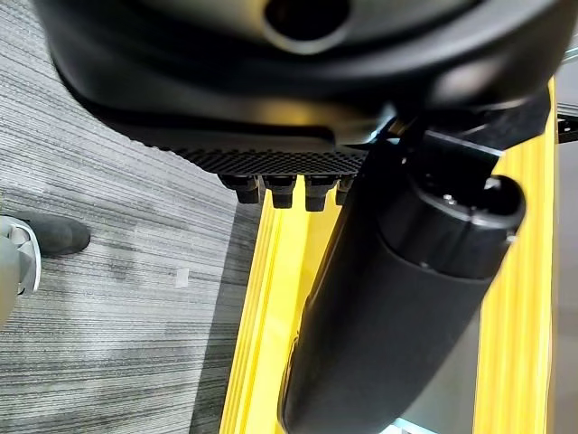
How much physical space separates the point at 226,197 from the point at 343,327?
64.7 cm

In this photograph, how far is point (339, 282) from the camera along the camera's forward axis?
0.078m

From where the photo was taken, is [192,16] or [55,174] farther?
[55,174]

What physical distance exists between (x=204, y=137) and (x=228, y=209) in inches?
25.42

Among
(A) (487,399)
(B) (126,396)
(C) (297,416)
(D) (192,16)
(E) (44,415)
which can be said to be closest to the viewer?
(D) (192,16)

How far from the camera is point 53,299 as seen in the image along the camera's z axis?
18.23 inches

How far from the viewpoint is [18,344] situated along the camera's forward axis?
1.411 feet

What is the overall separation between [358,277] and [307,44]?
5.3 cm

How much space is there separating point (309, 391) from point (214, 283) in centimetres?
59.6

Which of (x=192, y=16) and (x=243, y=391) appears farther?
(x=243, y=391)

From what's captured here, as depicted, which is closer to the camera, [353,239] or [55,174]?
[353,239]

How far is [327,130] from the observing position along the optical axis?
2.47 inches

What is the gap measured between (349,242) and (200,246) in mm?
610

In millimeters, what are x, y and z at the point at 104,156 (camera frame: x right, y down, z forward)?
(-379, -135, 531)

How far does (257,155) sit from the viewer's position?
0.082 metres

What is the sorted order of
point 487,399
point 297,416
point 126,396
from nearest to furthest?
point 297,416, point 487,399, point 126,396

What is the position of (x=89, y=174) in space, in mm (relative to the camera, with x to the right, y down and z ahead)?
(-394, -98, 513)

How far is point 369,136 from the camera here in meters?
0.065

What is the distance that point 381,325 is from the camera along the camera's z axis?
0.074m

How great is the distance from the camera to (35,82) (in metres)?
0.475

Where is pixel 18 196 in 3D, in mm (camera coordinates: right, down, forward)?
(-460, -49, 444)

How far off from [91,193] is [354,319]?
59.9 centimetres

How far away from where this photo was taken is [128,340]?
0.530 metres
